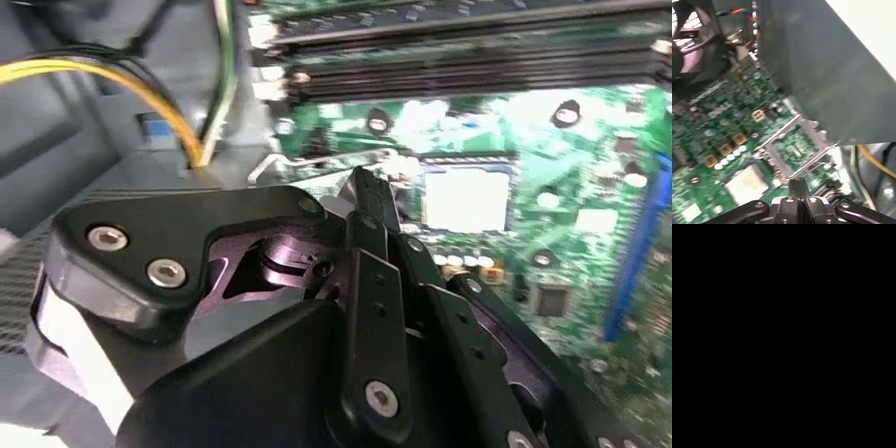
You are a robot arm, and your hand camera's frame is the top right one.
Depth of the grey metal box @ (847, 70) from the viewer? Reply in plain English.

About 10.3 cm.

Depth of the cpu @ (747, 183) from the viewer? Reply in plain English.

About 19.0 cm.

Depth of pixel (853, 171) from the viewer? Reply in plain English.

About 20.3 cm.

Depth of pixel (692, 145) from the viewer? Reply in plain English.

About 19.7 cm.

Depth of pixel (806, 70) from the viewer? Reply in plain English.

About 14.4 cm.

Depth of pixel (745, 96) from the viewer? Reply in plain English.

About 21.6 cm.

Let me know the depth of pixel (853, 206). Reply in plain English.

I'd say 9.7 cm.

